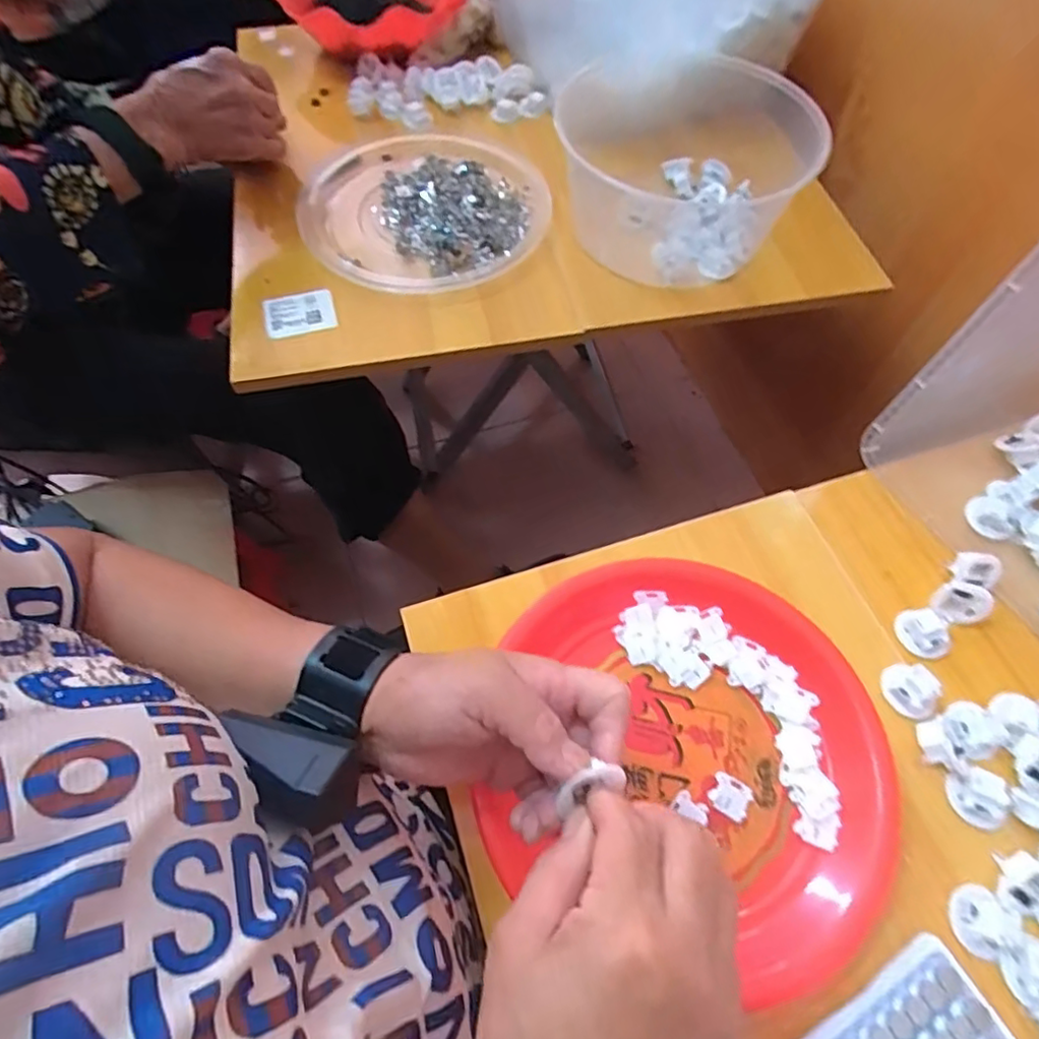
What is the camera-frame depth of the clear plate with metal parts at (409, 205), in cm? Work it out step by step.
Opposite edges: (296, 214), (552, 214)
Real size parallel to the image plane ≈ 25.1 cm
Apparent size = 552 - 296 = 256 px
Focal length ≈ 620 px
Distance = focal length * real size / apparent size = 620 * 25.1 / 256 = 60.8 cm
